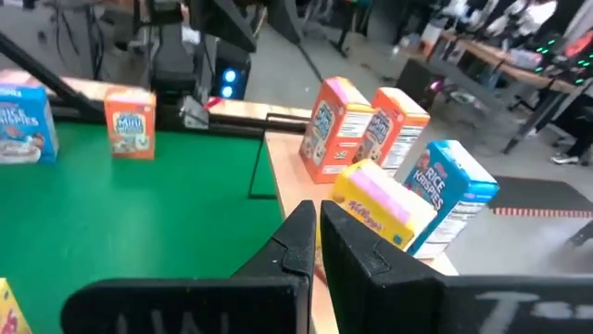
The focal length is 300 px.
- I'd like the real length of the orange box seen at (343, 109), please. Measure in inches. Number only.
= 5.3
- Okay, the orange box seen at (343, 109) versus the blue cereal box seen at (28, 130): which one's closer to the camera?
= orange box
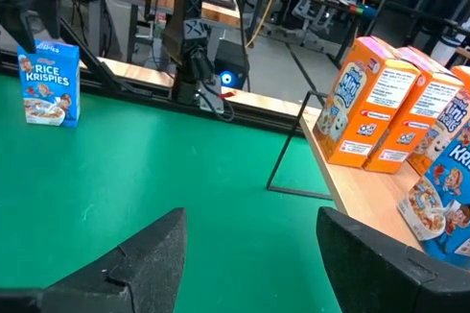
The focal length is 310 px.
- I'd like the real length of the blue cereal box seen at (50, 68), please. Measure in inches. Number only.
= 4.9
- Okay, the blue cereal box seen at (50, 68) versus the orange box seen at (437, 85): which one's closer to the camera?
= orange box
